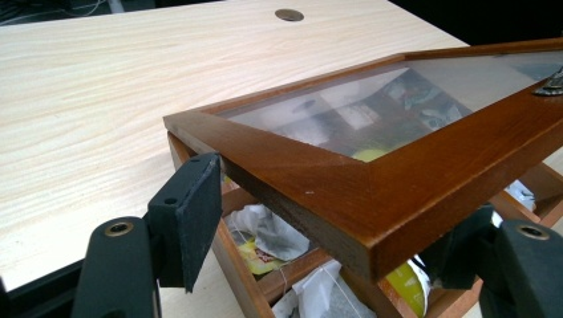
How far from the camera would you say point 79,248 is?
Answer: 0.196 metres.
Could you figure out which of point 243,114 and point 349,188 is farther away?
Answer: Point 243,114.
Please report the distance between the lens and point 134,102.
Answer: 0.298 metres.
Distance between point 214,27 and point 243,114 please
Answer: 0.270 metres.
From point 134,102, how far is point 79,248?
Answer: 0.158 metres.
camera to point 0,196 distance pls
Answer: 0.213 metres.
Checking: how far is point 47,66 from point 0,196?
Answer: 0.175 metres.
